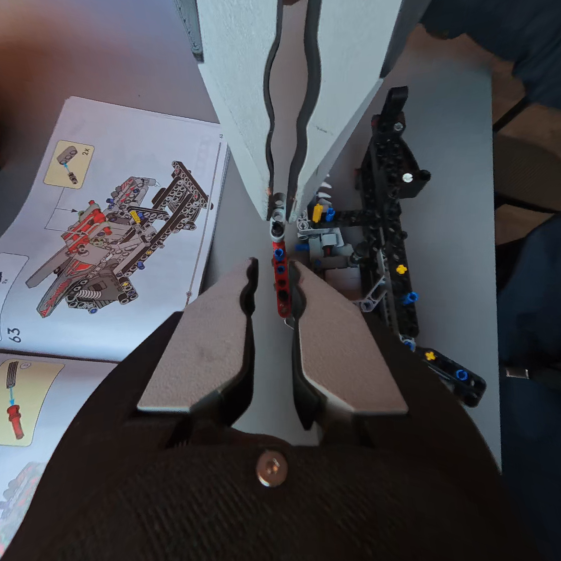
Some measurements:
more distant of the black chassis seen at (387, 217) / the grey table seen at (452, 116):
the grey table
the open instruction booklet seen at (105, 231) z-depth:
0.177 m
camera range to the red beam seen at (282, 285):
0.140 m
